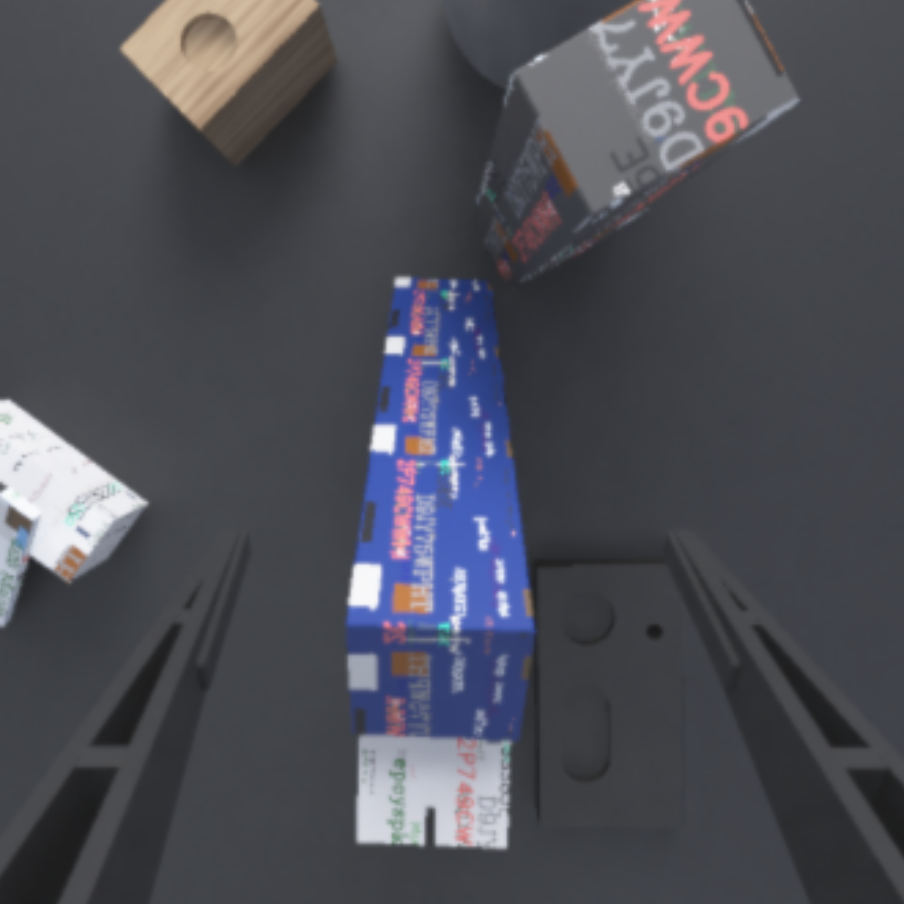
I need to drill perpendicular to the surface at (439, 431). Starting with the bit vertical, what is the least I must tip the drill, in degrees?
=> 60
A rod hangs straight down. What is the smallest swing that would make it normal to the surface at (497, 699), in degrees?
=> 30
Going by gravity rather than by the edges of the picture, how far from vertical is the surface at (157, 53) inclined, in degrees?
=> 90
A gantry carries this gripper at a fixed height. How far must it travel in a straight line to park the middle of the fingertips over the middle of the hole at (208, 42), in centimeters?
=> 20.9
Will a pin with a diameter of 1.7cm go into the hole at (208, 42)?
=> Yes
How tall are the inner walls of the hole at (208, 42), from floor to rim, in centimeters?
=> 0.5
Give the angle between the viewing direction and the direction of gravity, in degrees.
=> 7
